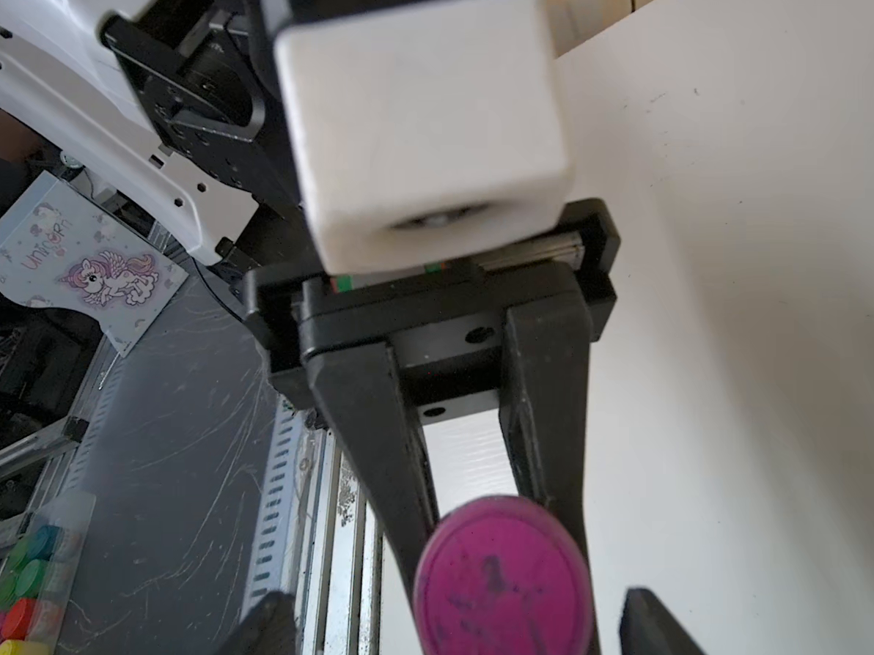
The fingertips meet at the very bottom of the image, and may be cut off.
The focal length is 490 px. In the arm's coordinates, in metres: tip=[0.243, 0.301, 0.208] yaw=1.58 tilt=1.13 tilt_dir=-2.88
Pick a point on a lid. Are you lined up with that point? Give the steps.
Lid: at (501, 603)
Going straight down, the gripper lands at: (451, 624)
Offset right in the picture ~ 0.011 m
Offset up in the picture ~ 0.003 m
Picture right, in the arm's axes = (cos(yaw), sin(yaw)) = (cos(1.58), sin(1.58)) = (-0.009, 1.000)
Picture up, in the arm's axes = (-sin(yaw), cos(yaw)) = (-1.000, -0.009)
Move = offset right * picture right + offset up * picture up = 0.011 * (-0.009, 1.000) + 0.003 * (-1.000, -0.009) = (-0.003, 0.011) m
New position = tip + move = (0.243, 0.301) + (-0.003, 0.011) = (0.240, 0.312) m
Distance to move = sqrt((-0.003)**2 + 0.011**2) = 0.011 m
Lined up (within 0.02 m)? 0.011 < 0.02, so yes
